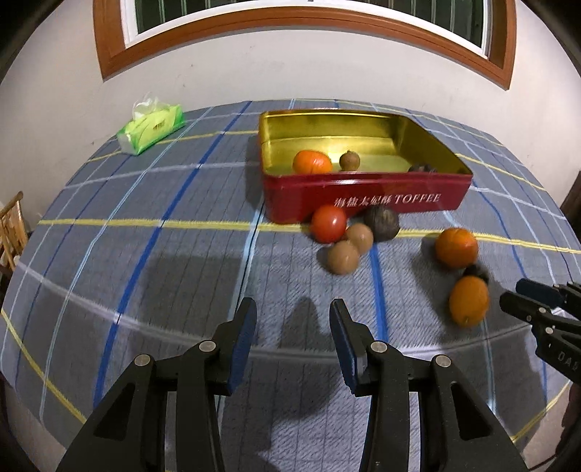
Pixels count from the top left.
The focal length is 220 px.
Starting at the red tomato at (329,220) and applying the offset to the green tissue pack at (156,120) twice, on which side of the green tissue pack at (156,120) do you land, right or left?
Left

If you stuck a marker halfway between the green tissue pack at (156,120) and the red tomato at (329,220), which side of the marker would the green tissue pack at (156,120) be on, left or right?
Left

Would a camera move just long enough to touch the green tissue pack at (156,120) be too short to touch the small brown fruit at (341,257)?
No

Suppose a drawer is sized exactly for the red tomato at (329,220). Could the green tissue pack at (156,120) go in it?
No

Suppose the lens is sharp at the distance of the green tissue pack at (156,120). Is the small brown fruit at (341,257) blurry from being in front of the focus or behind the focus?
In front of the focus

